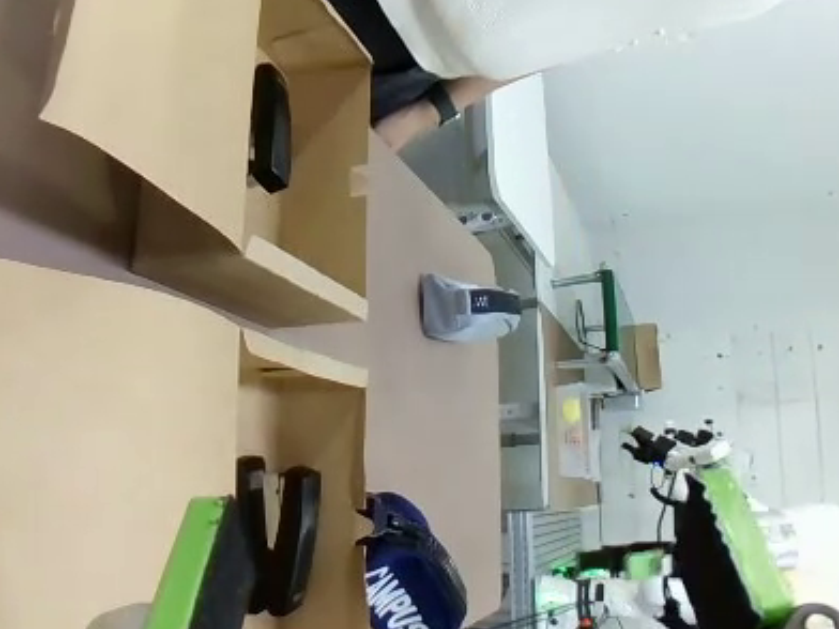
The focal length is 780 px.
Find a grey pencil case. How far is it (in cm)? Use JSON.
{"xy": [471, 309], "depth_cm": 99.6}
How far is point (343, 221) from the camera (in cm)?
64.7
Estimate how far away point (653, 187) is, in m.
3.67
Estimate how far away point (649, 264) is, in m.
3.86
